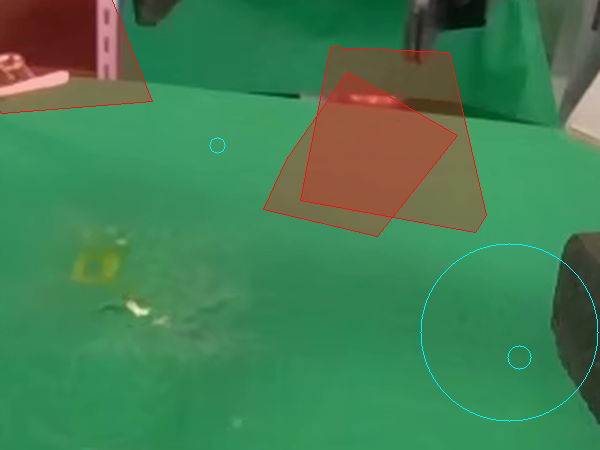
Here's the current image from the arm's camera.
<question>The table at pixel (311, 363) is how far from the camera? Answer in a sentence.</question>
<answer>The z-distance from the camera to the table at pixel (311, 363) is 60.2cm.</answer>
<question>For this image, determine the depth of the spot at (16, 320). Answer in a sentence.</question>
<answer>By my estimate, the spot at (16, 320) is 60.1cm from the camera.</answer>
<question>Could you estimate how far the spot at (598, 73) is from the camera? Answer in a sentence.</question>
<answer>Looking through the camera, the spot at (598, 73) is about 200.8cm away.</answer>
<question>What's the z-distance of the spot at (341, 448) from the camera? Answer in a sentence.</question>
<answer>The camera sees the spot at (341, 448) at a depth of 54.6cm.</answer>
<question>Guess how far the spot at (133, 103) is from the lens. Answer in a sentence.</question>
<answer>The z-distance from the camera to the spot at (133, 103) is 86.9cm.</answer>
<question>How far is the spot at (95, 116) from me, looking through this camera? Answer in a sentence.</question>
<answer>The spot at (95, 116) has a depth from the camera of 83.9cm.</answer>
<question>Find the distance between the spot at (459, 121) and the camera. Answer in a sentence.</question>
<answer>The photo places the spot at (459, 121) at a depth of 90.8cm.</answer>
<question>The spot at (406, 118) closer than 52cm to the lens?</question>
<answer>No</answer>
